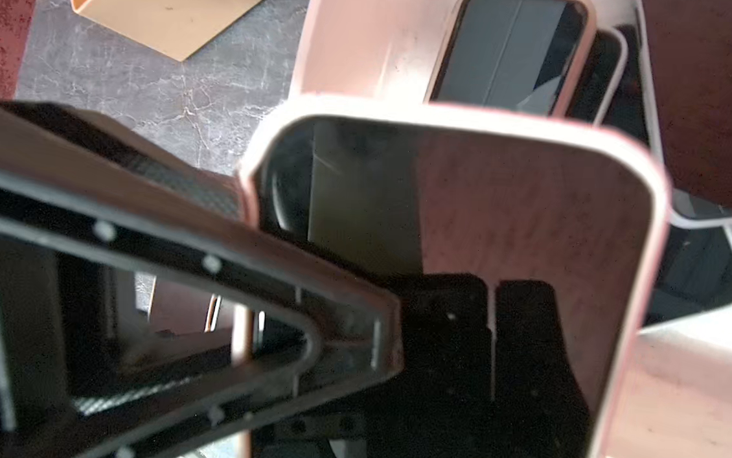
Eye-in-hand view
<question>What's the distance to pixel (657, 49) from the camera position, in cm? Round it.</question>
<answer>Around 22 cm</answer>
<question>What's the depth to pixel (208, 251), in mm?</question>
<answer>Around 69 mm</answer>
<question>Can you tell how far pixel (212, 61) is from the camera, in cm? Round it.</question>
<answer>Around 39 cm</answer>
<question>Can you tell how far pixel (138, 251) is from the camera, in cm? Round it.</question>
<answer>Around 7 cm</answer>
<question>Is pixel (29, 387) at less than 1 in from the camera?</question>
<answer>No</answer>
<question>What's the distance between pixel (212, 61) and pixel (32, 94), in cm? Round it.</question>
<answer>Around 28 cm</answer>
